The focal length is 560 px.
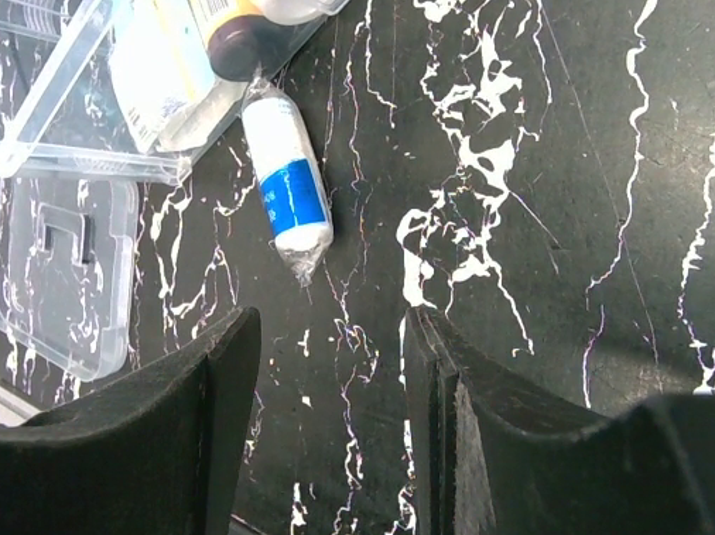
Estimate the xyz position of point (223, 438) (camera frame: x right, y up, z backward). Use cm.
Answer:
(-2.6, -3.3, -10.9)

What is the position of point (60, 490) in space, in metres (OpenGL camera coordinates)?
(-0.027, -0.020, -0.050)

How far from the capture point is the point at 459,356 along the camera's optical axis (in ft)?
0.34

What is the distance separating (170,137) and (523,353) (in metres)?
0.24

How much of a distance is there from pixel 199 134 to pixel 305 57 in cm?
8.4

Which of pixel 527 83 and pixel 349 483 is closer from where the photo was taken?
pixel 527 83

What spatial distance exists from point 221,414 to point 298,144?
0.21 meters

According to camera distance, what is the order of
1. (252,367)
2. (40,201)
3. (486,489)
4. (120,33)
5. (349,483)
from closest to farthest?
(486,489) < (252,367) < (120,33) < (349,483) < (40,201)

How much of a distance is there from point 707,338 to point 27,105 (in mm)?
312

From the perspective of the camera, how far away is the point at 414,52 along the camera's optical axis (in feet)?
0.90

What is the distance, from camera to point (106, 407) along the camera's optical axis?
80 mm

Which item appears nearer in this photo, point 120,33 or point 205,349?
point 205,349

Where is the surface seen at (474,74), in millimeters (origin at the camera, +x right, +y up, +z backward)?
(55, 91, -257)

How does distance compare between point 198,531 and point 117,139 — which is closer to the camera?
point 198,531

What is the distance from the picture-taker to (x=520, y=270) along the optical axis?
0.819 feet

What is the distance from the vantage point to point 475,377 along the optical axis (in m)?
0.09

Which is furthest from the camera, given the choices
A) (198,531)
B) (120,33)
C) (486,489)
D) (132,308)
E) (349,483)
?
(132,308)

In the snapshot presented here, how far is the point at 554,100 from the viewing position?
23.7 centimetres

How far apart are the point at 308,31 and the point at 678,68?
0.18 m

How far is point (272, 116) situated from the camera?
297 mm

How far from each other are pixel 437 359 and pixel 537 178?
0.542 feet

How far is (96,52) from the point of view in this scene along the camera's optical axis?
0.812 ft

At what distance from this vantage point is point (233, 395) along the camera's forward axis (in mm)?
118
